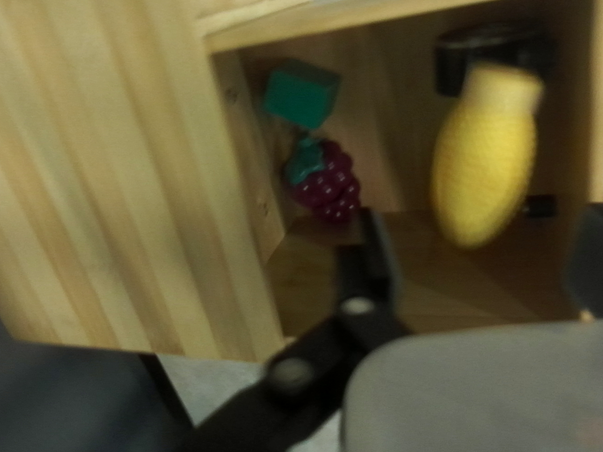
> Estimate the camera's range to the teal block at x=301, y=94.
11.1 inches
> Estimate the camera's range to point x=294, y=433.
3.6 inches
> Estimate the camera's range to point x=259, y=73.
12.3 inches
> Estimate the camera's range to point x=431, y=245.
11.7 inches
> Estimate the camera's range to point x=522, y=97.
9.2 inches
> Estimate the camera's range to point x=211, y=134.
7.5 inches
